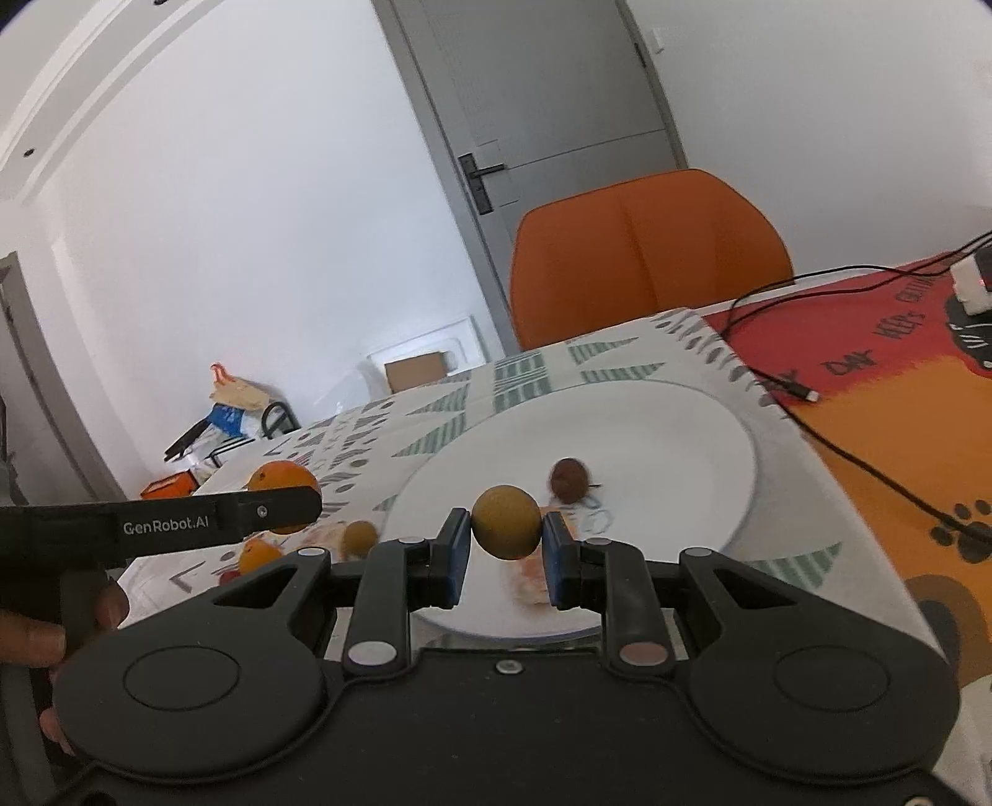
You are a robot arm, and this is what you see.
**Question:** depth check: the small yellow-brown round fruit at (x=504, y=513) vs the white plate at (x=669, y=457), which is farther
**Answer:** The white plate

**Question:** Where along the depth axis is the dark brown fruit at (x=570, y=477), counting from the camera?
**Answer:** About 10.5 in

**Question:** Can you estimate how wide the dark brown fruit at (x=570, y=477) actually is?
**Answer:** About 1.0 in

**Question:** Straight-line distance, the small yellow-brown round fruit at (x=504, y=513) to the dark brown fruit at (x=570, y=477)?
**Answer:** About 5.6 in

